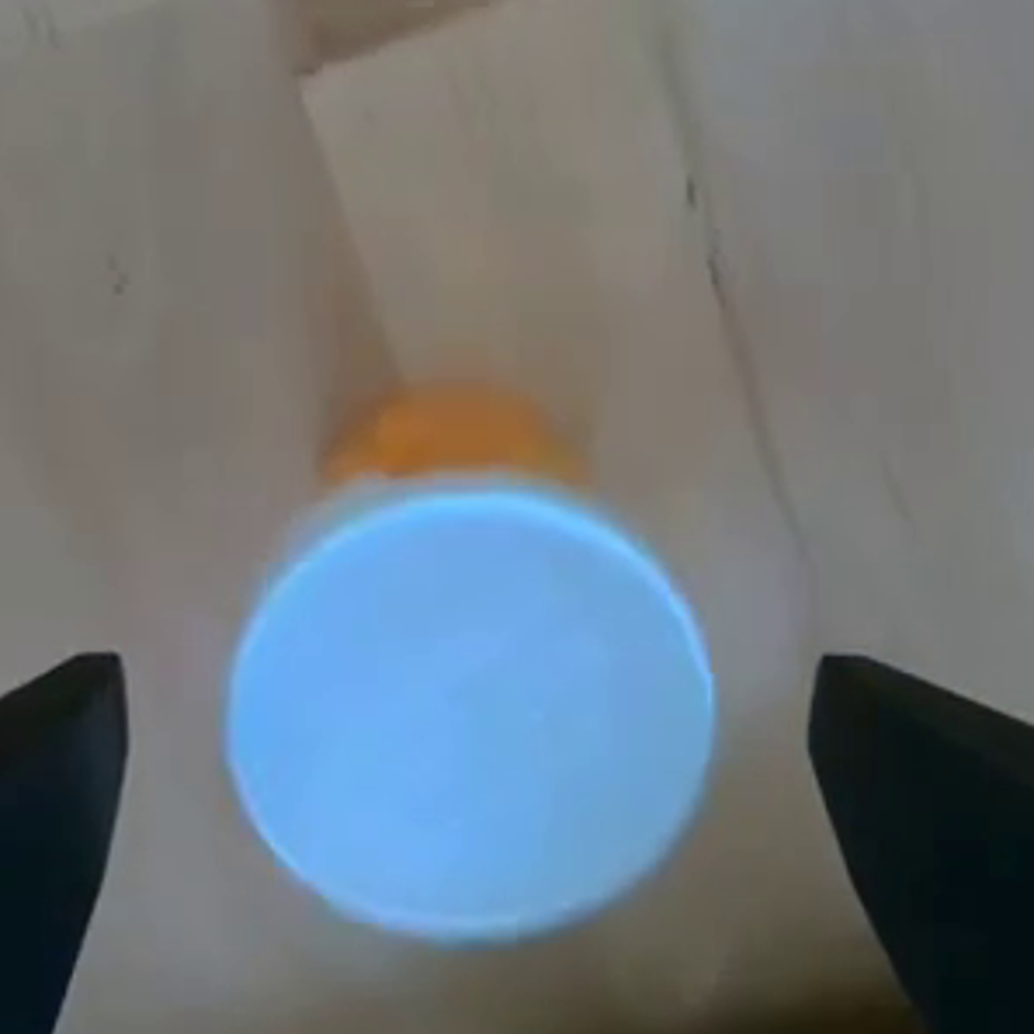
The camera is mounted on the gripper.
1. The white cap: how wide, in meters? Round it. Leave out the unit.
0.05
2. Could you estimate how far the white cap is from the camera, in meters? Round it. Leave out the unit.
0.11
